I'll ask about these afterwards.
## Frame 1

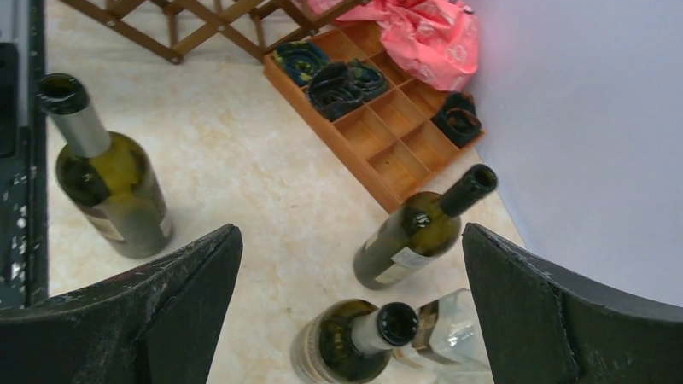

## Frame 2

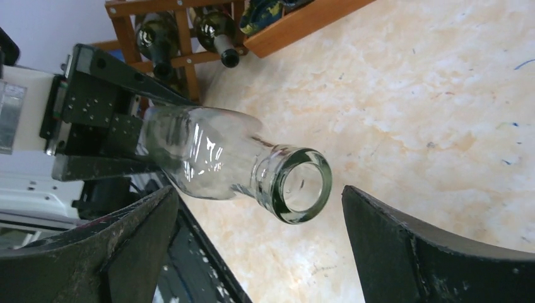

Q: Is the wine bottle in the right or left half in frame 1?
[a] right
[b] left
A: [b]
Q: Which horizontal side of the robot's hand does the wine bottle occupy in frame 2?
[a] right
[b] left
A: [b]
